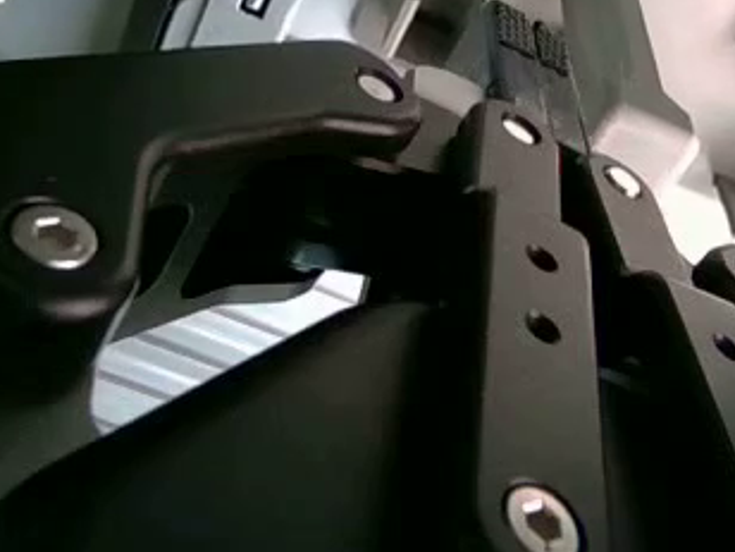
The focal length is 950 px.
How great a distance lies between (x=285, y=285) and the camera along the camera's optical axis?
0.373 ft

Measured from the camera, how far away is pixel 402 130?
0.115 meters

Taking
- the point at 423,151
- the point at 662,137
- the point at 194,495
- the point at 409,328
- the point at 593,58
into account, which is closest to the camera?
the point at 194,495

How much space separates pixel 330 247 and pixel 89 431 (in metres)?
0.044

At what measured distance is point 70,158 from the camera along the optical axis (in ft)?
0.277

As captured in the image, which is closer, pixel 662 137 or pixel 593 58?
pixel 662 137

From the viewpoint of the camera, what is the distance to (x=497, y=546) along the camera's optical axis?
2.53 inches

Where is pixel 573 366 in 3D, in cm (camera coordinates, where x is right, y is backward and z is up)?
(1.8, -8.4, -0.8)

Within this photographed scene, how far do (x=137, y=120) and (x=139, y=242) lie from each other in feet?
0.055

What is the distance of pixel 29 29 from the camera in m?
0.217

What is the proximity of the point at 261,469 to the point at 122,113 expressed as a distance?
0.132 feet

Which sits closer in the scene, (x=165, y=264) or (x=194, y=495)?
(x=194, y=495)

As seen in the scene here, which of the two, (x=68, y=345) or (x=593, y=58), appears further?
(x=593, y=58)

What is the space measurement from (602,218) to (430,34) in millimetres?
249

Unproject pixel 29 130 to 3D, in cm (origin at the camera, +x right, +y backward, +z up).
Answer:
(-3.0, -8.5, 1.3)

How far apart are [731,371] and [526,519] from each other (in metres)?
0.037

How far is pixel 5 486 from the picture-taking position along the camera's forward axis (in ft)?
0.235

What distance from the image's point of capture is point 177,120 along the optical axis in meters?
0.095

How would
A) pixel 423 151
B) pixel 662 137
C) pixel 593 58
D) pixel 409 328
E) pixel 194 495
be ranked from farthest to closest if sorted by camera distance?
pixel 593 58, pixel 662 137, pixel 423 151, pixel 409 328, pixel 194 495

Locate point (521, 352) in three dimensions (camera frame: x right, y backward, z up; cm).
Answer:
(1.3, -8.3, -0.7)

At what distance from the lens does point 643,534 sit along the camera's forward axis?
81mm

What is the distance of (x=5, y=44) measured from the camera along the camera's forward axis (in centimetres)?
22.1
